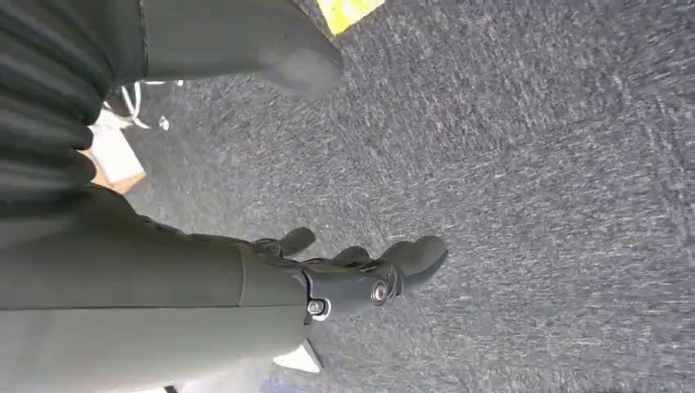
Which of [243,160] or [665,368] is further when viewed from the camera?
[243,160]

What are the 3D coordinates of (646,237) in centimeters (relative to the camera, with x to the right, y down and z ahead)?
(46.6, 6.0, 54.9)

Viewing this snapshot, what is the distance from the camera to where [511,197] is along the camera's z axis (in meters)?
0.64

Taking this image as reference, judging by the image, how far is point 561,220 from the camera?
0.61 metres

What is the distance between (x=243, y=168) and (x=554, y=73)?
815 millimetres

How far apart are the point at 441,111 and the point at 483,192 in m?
0.17

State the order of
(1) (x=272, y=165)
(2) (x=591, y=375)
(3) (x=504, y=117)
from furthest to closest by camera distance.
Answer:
1. (1) (x=272, y=165)
2. (2) (x=591, y=375)
3. (3) (x=504, y=117)

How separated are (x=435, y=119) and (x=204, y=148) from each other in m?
0.77

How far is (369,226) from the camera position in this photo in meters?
0.86

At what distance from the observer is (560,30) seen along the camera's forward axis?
49.7 centimetres

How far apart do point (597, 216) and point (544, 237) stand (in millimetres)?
91

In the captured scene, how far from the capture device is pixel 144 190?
4.951 feet

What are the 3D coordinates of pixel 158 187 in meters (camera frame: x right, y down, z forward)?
(-0.763, -0.048, 1.420)

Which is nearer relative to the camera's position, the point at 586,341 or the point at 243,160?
the point at 586,341

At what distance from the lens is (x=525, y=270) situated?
0.69m

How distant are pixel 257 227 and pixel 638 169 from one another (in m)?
0.96

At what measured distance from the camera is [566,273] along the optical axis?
643mm

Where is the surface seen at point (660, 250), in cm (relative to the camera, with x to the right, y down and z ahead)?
(48.6, 8.0, 54.6)

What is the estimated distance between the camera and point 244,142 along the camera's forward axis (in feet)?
3.26

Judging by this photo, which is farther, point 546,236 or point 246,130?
point 246,130

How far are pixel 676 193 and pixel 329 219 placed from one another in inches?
26.63

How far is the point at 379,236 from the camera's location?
858 millimetres

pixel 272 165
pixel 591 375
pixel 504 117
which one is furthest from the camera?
pixel 272 165
